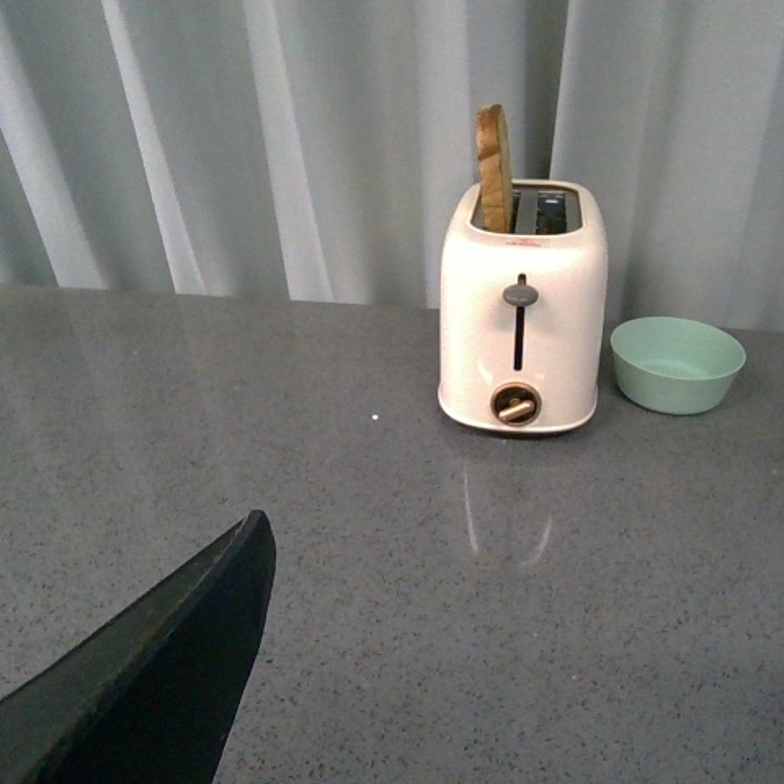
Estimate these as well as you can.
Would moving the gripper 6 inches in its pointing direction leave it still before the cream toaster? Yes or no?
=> yes
